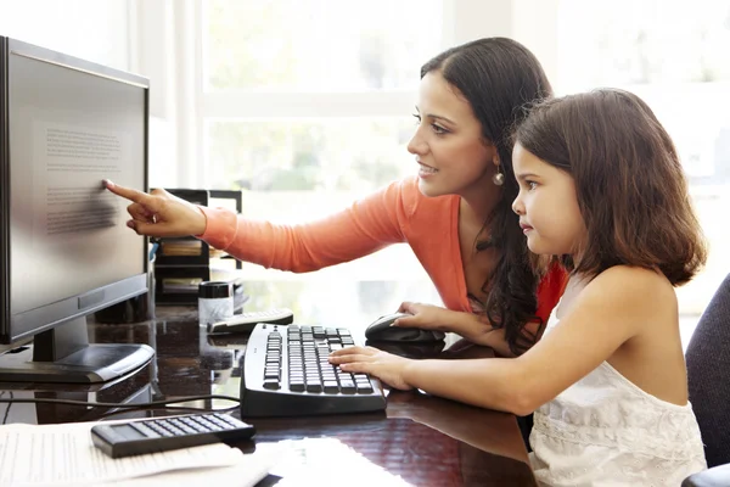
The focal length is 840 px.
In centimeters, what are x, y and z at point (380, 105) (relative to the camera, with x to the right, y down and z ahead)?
(5, -44, 267)

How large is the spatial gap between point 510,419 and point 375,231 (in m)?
0.85

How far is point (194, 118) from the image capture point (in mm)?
2719

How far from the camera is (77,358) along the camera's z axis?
4.13 feet

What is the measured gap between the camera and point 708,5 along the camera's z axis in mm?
2600

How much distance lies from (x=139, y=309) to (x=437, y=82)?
0.75 m

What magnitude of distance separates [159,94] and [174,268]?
84cm

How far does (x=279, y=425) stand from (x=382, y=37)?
2002 millimetres

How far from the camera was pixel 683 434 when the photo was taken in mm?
1104

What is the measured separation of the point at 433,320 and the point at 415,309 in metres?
0.06

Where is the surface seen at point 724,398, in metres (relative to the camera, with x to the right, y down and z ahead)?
(0.51, 0.22, 1.19)

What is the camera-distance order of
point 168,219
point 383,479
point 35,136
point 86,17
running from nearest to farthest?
point 383,479 < point 35,136 < point 168,219 < point 86,17

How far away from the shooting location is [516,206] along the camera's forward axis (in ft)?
4.01

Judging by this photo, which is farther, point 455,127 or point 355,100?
point 355,100

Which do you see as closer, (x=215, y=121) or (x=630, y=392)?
(x=630, y=392)

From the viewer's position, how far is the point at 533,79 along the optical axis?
154cm

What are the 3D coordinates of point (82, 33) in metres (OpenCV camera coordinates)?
(-0.70, -0.52, 2.07)

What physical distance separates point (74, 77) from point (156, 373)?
17.4 inches

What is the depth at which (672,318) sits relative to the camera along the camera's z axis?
1.11 meters

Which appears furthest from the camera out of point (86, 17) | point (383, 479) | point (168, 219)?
point (86, 17)

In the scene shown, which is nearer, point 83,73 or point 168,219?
point 83,73

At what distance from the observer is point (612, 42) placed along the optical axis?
8.66 feet

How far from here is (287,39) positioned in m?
2.73
